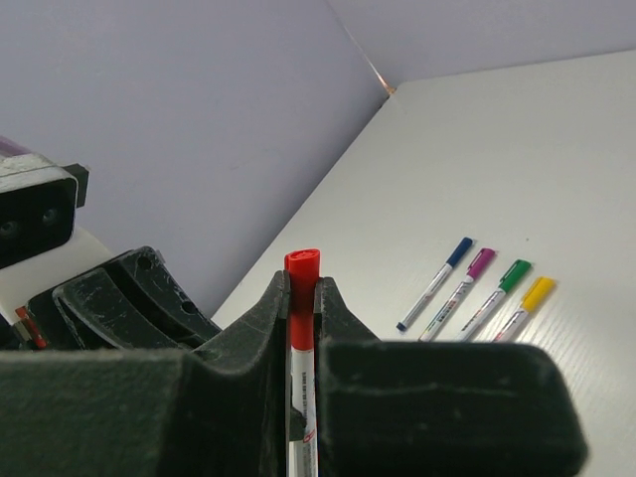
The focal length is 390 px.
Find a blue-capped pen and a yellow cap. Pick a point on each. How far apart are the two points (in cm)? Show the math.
Blue-capped pen: pixel (467, 242), depth ≈ 48.0 cm
Yellow cap: pixel (544, 283), depth ≈ 38.9 cm
Offset across the image ≈ 5.9 cm
Depth offset = 48.0 − 38.9 = 9.1 cm
Total distance = √(offset across the image² + depth offset²) = √(5.9² + 9.1²) = 10.8 cm
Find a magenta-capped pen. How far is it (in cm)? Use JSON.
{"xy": [484, 257], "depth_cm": 45.2}
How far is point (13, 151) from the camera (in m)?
0.195
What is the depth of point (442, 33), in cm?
68.9
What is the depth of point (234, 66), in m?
0.725
